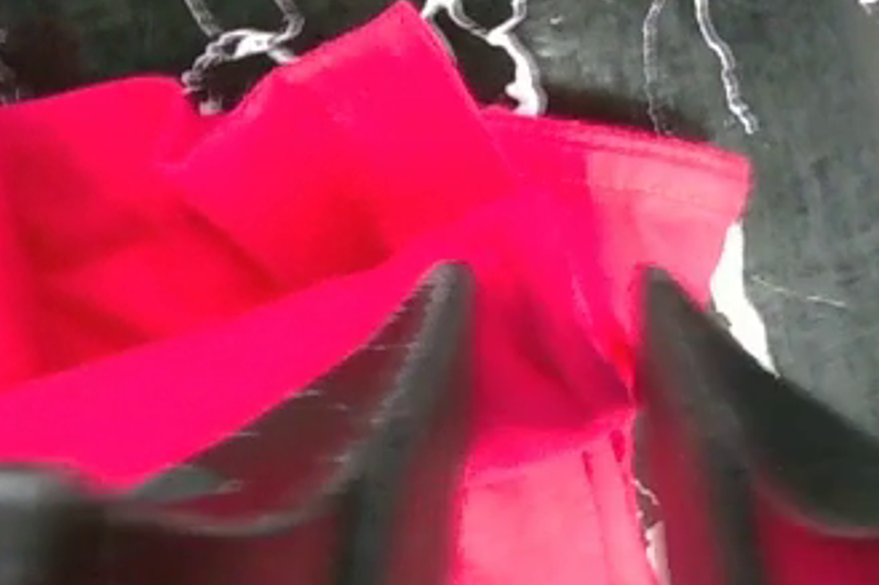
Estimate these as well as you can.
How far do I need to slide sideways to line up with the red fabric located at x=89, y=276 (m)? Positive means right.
-0.084
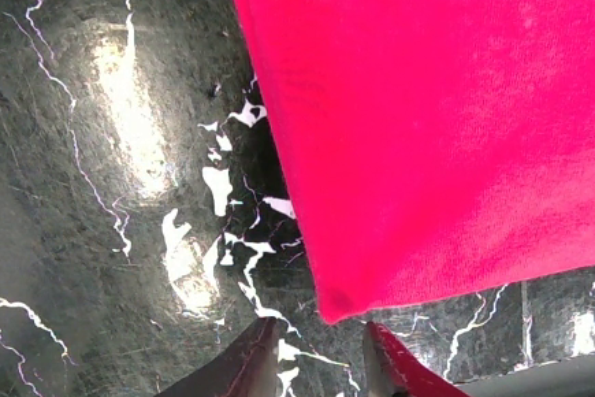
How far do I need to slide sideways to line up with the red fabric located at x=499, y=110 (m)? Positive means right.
0.045
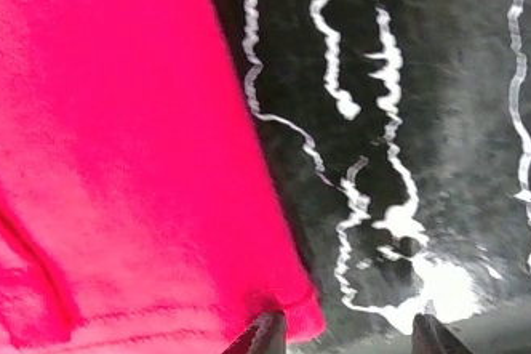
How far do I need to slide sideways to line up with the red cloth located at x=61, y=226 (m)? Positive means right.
-0.060
